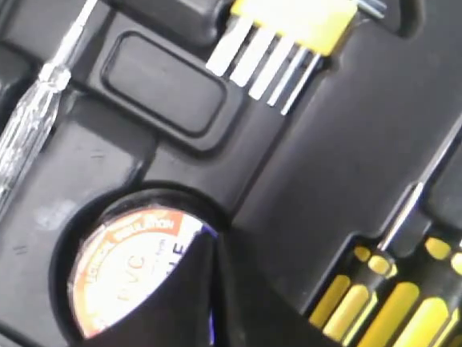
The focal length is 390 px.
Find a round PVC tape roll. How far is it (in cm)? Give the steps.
Pixel: (128, 256)
Opposite edges: (73, 312), (176, 209)
Size in the image = sqrt((176 - 73)^2 + (312 - 209)^2) = 146 px
Physical size: about 4.7 cm
Depth = focal length * physical size / size in the image = 390 * 4.7 / 146 = 12.6 cm
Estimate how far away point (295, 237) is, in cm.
12.5
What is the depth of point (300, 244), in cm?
12.5
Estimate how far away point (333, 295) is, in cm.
13.1
